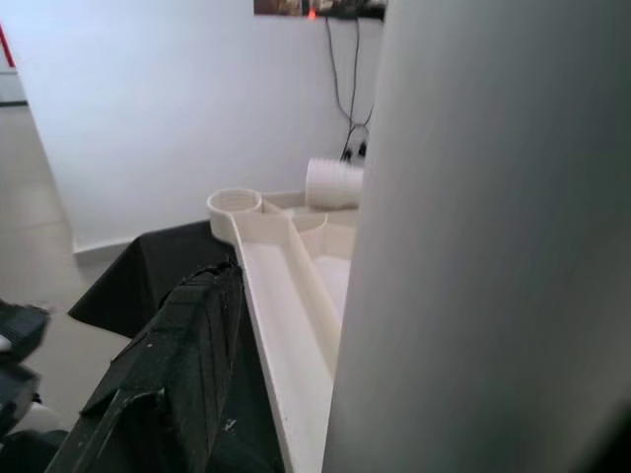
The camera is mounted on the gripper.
### Which one is closer to the lens, point 222,267 or point 424,28, in this image? Answer in JSON.
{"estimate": "point 424,28"}

### Is point 519,119 in front of point 178,318, as seen from the camera? Answer in JSON.
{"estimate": true}

### Is point 607,221 in excess of 20 millimeters from the lens? Answer in JSON.
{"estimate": true}

### How far back from the lens is point 471,139, in millimetres? Answer in JSON.
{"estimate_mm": 48}

### From where this photo was taken, how far away is point 197,367, in millimetres? Answer in JSON.
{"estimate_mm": 71}

